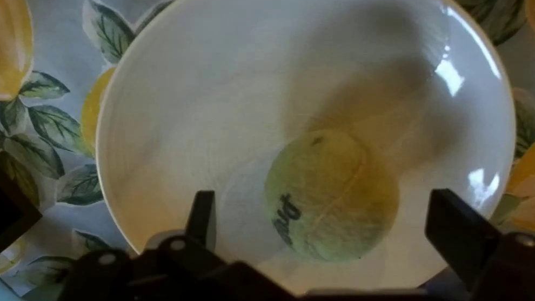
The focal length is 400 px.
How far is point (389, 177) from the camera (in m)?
0.179
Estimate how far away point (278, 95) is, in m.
0.213
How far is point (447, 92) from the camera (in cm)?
20.0
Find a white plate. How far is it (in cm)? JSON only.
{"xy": [309, 44], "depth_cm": 19.6}
